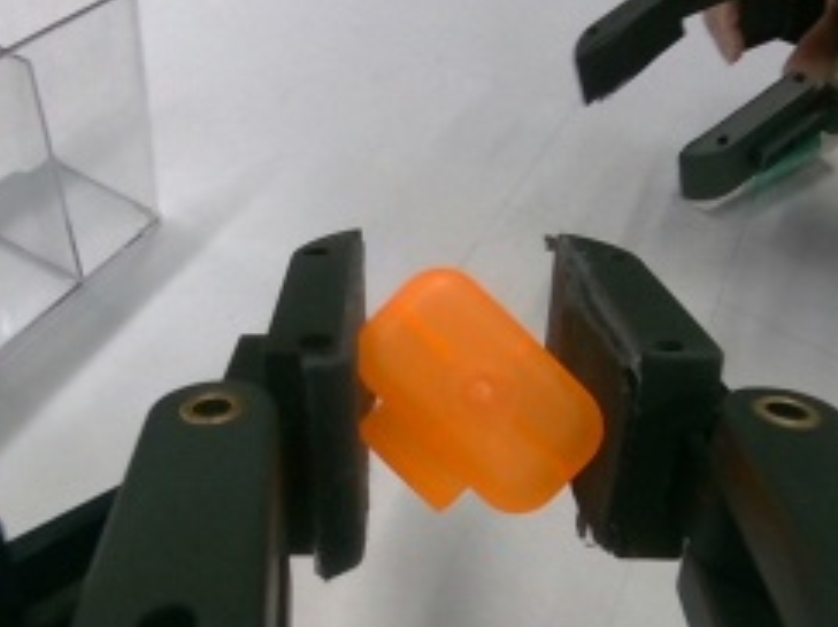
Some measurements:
> Confirm or deny: the orange highlighter at [481, 425] is wider than 70 mm. Answer yes or no.
No.
> Depth estimate for the orange highlighter at [481, 425], please. Use mm. A rough figure will do. Number only.
89
